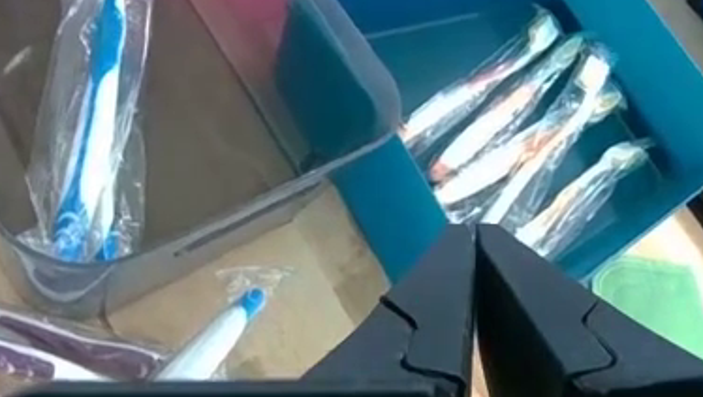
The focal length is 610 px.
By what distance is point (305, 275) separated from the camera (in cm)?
27.8

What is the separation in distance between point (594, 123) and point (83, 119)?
30.4 centimetres

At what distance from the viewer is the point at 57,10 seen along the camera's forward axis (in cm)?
28.5

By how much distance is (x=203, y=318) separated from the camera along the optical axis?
252 mm

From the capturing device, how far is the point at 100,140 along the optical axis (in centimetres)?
23.0

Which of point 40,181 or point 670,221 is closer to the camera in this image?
point 40,181

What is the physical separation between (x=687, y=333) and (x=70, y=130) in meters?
0.344

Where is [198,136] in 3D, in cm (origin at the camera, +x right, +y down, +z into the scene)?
(-6.8, -2.9, 28.7)

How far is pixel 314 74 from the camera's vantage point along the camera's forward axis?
270 mm

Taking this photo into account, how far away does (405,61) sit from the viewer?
1.177ft

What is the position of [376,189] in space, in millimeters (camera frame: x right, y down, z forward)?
(12, -4, 271)

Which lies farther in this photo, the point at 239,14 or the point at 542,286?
the point at 239,14

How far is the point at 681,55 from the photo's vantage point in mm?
374

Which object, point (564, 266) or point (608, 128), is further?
point (608, 128)

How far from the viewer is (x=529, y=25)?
409 mm

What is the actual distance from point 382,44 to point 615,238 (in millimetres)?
172

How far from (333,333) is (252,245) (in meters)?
0.052
